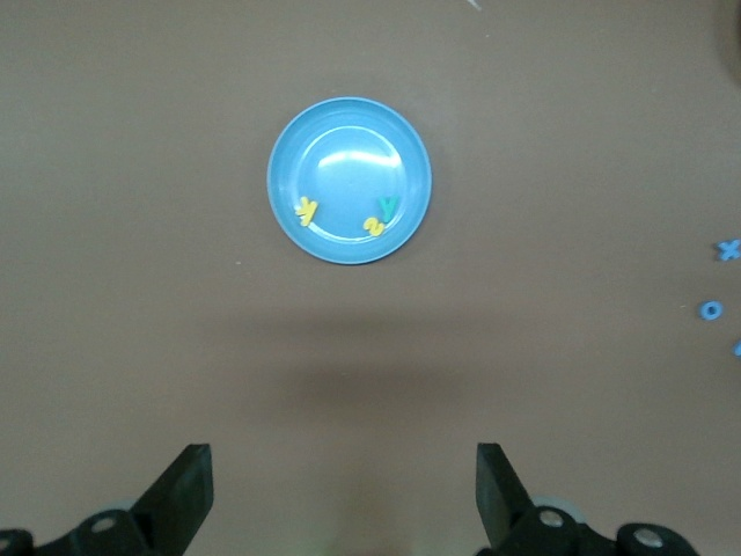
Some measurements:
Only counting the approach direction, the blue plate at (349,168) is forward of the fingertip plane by 40.3 cm.
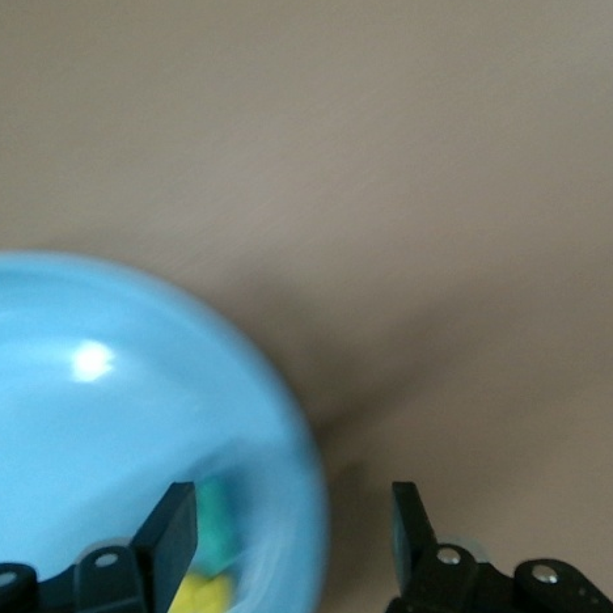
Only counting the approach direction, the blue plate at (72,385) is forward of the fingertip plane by 2.0 cm.
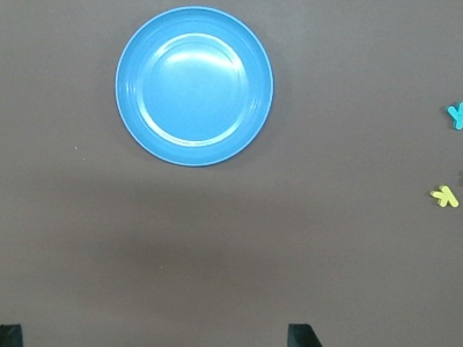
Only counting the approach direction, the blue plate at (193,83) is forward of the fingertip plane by 42.1 cm.
